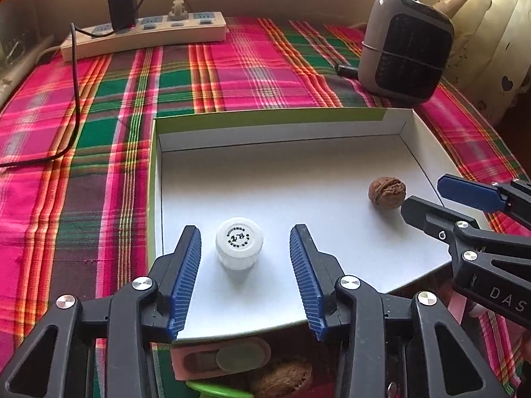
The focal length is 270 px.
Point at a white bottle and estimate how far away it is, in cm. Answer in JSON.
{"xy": [239, 249], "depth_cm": 13.8}
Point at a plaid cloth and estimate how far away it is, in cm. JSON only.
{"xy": [106, 112], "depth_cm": 23.3}
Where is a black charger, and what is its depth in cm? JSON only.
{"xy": [123, 6], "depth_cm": 29.6}
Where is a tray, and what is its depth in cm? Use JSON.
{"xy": [274, 124], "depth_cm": 20.5}
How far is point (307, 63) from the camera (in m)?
0.330
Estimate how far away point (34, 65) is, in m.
0.324
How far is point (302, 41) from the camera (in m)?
0.385
